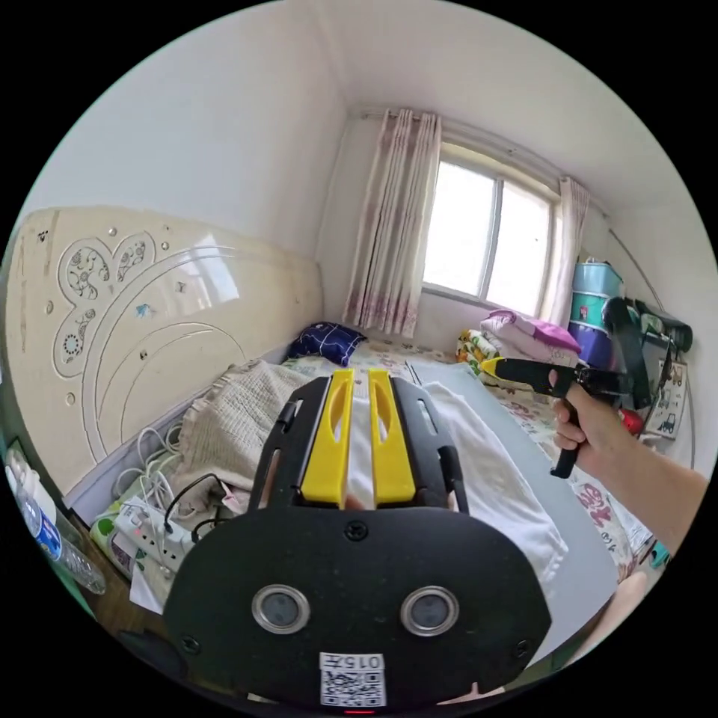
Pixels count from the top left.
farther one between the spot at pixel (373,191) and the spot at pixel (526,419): spot at pixel (373,191)
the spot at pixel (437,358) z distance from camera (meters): 1.89
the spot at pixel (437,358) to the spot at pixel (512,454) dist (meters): 1.25
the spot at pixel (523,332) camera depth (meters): 1.24
